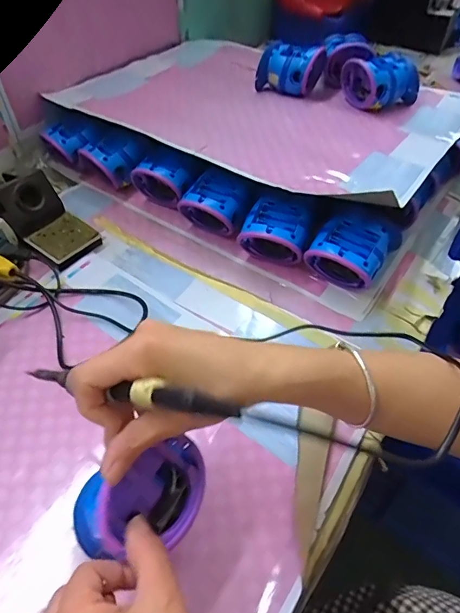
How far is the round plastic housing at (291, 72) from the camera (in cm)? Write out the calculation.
Opposite edges: (257, 68), (324, 68)
Actual size ≈ 10.5 cm
Size in pixels = 324 − 257 = 67 px
Focal length ≈ 420 px
Distance from the camera = focal length × actual size / size in pixels = 420 × 10.5 / 67 = 65.8 cm
